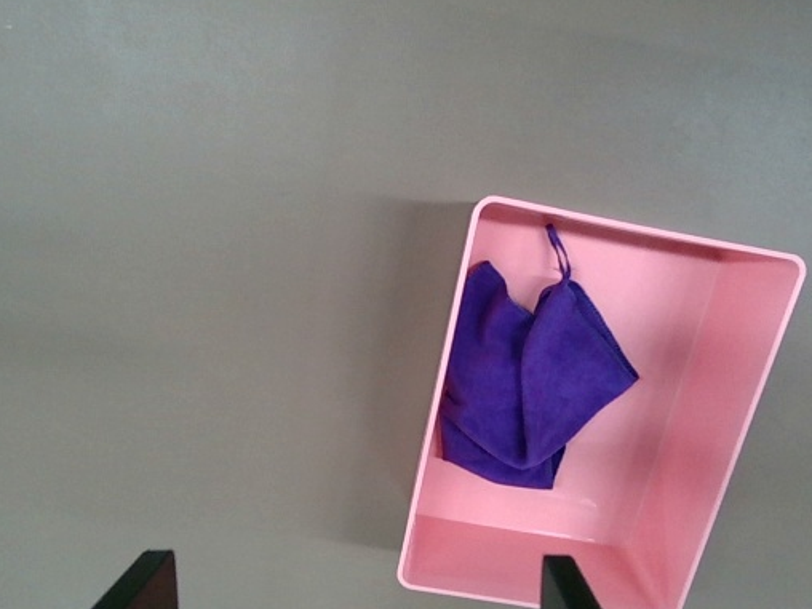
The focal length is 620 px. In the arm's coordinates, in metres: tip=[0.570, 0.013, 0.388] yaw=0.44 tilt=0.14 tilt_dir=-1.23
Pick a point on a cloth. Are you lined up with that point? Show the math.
Cloth: at (526, 382)
Where the gripper would land: (396, 299)
Offset right in the picture ≈ 0.111 m
Offset up in the picture ≈ -0.069 m
Picture right, in the arm's axes = (cos(yaw), sin(yaw)) = (cos(0.44), sin(0.44)) = (0.905, 0.426)
Picture up, in the arm's axes = (-sin(yaw), cos(yaw)) = (-0.426, 0.905)
Move = offset right × picture right + offset up × picture up = 0.111 × (0.905, 0.426) + (-0.069) × (-0.426, 0.905) = (0.130, -0.015) m
Goal = tip + move = (0.570, 0.013) + (0.130, -0.015) = (0.700, -0.002) m
Length of the move = √(0.130² + (-0.015)²) = 0.131 m
Lined up (within 0.02 m)? 0.131 ≥ 0.02, so no
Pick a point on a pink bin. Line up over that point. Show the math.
Pink bin: at (707, 421)
Where the gripper would land: (396, 299)
Offset right in the picture ≈ 0.264 m
Offset up in the picture ≈ -0.100 m
Picture right, in the arm's axes = (cos(yaw), sin(yaw)) = (cos(0.44), sin(0.44)) = (0.905, 0.426)
Picture up, in the arm's axes = (-sin(yaw), cos(yaw)) = (-0.426, 0.905)
Move = offset right × picture right + offset up × picture up = 0.264 × (0.905, 0.426) + (-0.100) × (-0.426, 0.905) = (0.282, 0.022) m
Goal = tip + move = (0.570, 0.013) + (0.282, 0.022) = (0.852, 0.035) m
Length of the move = √(0.282² + 0.022²) = 0.283 m
Lined up to begin with (within 0.02 m)? 0.283 ≥ 0.02, so no
